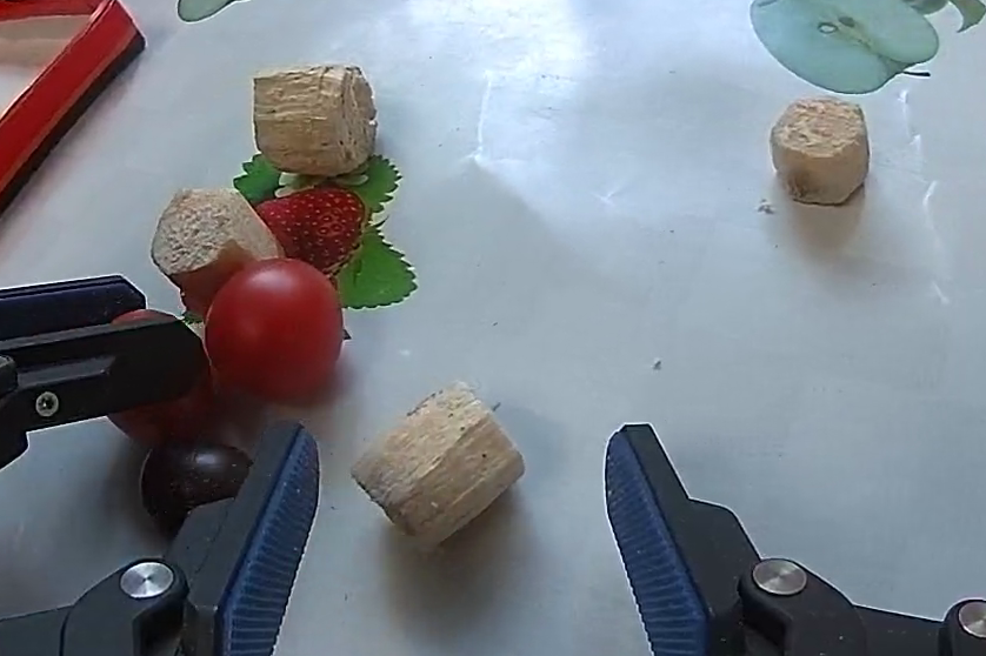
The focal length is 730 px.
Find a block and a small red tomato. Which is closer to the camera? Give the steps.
Block: pixel (448, 460), depth ≈ 12.7 cm
Small red tomato: pixel (272, 327), depth ≈ 15.3 cm
Comparison: 12.7 < 15.3
Closer: block
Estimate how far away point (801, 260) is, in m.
0.15
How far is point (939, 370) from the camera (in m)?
0.13
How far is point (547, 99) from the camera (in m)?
0.21
